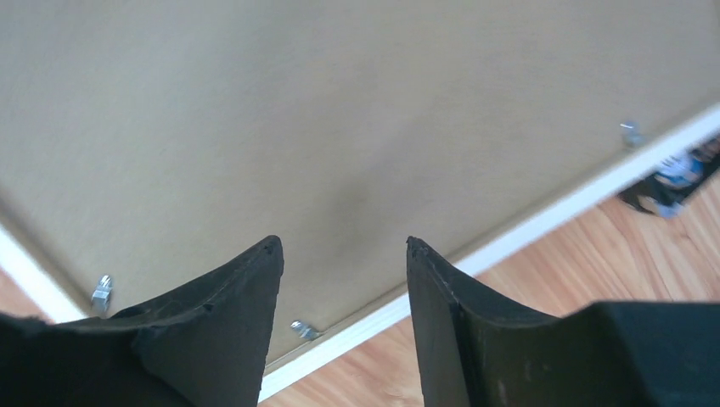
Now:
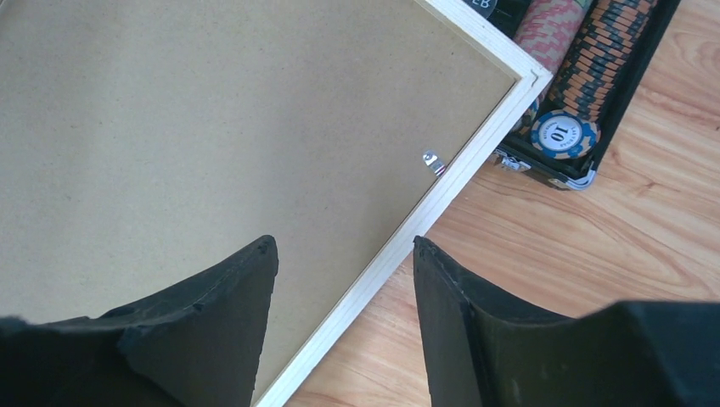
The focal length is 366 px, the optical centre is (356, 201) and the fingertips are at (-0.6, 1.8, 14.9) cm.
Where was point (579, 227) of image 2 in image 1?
[620, 247]
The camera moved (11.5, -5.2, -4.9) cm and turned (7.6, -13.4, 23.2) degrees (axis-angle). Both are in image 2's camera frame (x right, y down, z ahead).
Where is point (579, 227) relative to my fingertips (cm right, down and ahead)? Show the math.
In image 1: (620, 247)
Lens distortion: small
Without the rotation = (620, 247) rotated by (-7.6, 13.4, -23.2) degrees = (787, 157)
Parallax in x = 787 - 579 = 208 px
Pixels from centre = 787 - 356 = 431 px
Depth = (focal length · move right - pixels from centre · move ahead) / parallax = (366 · 11.5 - 431 · (-4.9)) / 208 = (4209 - (-2111.9)) / 208 = 6320.9 / 208 = 30.4 cm
Right of the camera ≈ 18.8 cm
Down from the camera ≈ 2.2 cm
Offset = (right, down, depth) - fingertips = (18.8, 2.2, 30.4) - (-0.6, 1.8, 14.9) = (19.4, 0.4, 15.5) cm
If I closed now, would that point be between the fingertips? no
